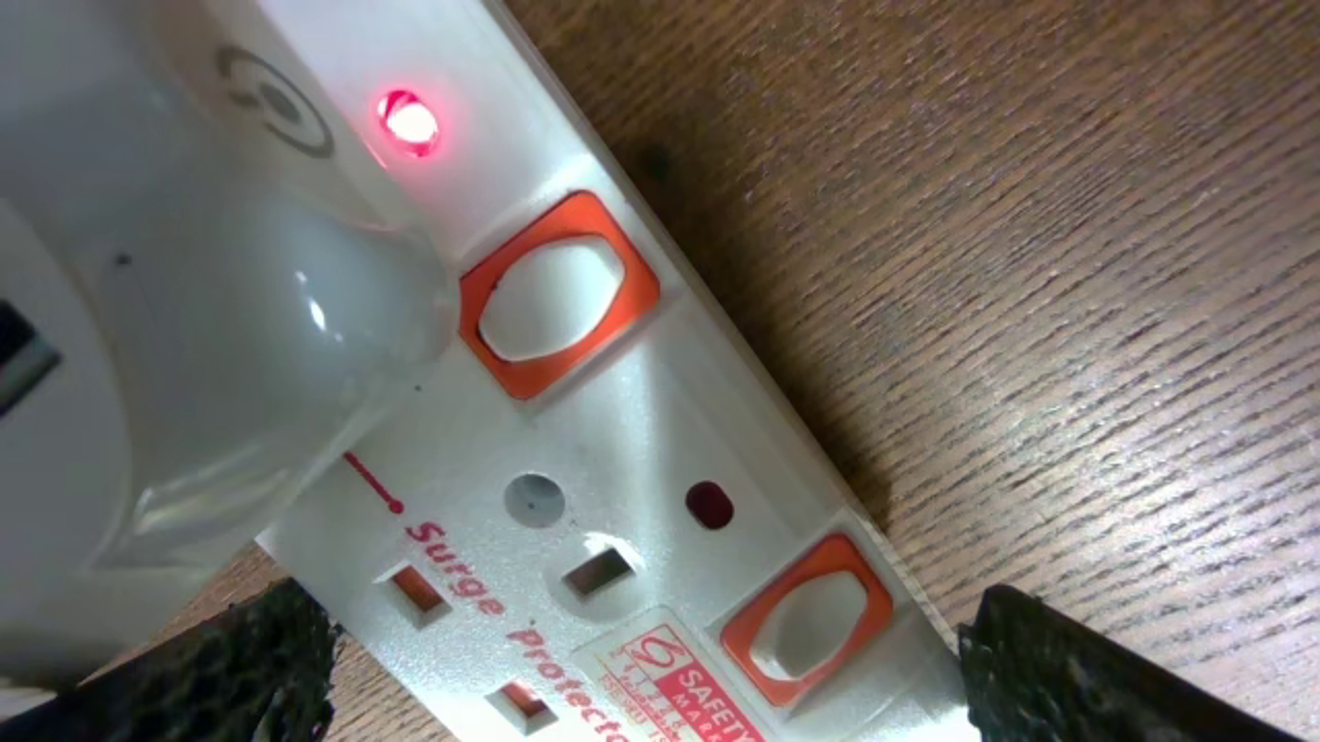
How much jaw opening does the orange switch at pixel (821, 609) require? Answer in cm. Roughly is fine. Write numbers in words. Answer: two centimetres
